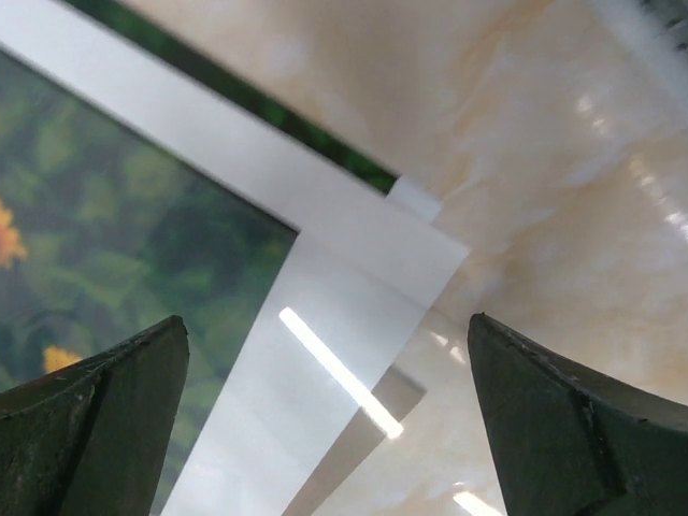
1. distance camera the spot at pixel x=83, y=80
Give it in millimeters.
164 mm
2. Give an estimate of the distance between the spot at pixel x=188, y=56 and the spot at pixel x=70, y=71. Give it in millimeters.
50 mm
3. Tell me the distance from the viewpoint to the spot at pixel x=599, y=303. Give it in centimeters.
13.6 cm
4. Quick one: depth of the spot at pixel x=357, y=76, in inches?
5.4 in
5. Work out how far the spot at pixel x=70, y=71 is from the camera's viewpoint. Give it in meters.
0.165 m
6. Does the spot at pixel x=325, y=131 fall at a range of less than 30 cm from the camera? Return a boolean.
true
